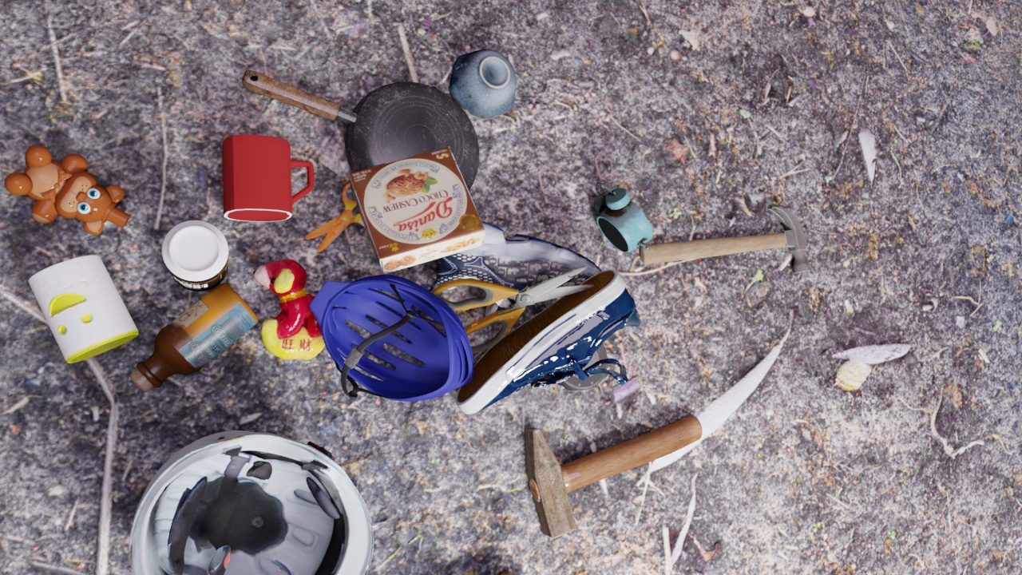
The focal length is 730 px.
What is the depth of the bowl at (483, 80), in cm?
110.5
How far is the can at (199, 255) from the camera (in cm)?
89.8
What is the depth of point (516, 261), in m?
1.021
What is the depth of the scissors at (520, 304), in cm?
101.8
